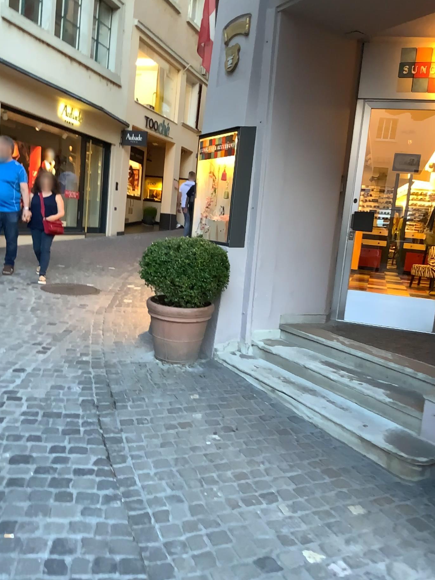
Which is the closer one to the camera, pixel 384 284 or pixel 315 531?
pixel 315 531

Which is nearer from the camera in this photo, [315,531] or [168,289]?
[315,531]

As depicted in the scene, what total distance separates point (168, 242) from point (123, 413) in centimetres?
147

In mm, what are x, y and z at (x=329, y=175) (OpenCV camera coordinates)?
(1006, -1023, 4517)

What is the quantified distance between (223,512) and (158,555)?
0.39 metres

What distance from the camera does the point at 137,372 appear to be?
149 inches

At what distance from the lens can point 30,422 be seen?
2805 millimetres

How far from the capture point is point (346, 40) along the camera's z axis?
14.3ft

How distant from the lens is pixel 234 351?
423 centimetres

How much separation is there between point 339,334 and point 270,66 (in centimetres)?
224

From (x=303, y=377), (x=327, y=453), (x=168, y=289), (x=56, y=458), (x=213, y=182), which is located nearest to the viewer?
(x=56, y=458)

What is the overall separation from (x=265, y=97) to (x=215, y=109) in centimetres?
57

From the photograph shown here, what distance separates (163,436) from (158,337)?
52.0 inches

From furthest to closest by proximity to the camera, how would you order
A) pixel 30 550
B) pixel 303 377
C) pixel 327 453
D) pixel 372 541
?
pixel 303 377
pixel 327 453
pixel 372 541
pixel 30 550

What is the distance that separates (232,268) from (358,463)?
1962 mm

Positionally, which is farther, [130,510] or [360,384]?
[360,384]

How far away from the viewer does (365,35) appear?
4.43m

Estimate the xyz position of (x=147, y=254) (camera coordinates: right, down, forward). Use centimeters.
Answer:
(-55, -28, 399)

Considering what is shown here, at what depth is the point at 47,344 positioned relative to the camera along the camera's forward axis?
4.16 m

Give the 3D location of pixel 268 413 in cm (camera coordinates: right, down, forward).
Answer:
(33, 80, 330)

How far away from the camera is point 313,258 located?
14.9 ft

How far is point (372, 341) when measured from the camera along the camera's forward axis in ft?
13.2

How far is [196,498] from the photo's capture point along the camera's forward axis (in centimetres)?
228
